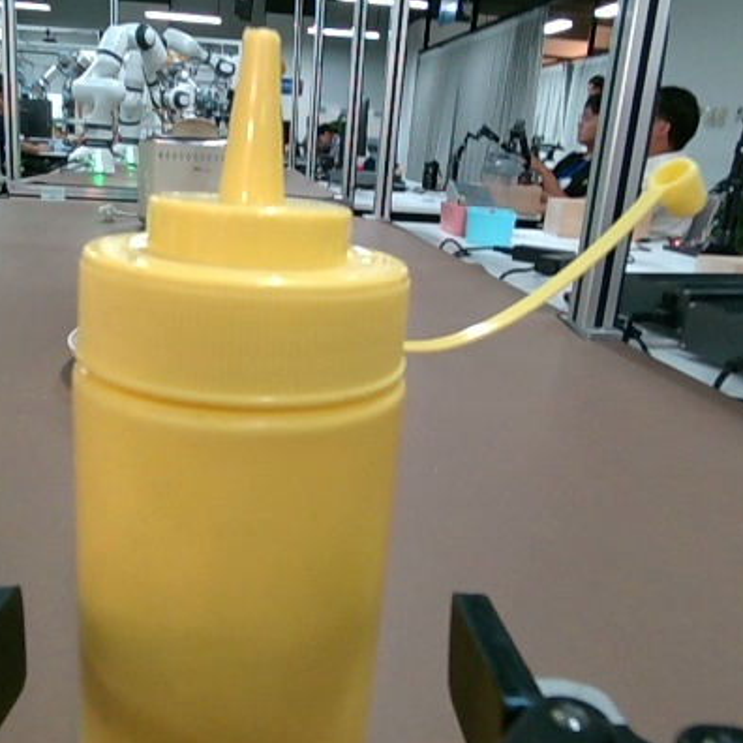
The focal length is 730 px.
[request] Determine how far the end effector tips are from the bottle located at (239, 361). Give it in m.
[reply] 0.07 m
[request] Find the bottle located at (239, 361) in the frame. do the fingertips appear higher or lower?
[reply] lower
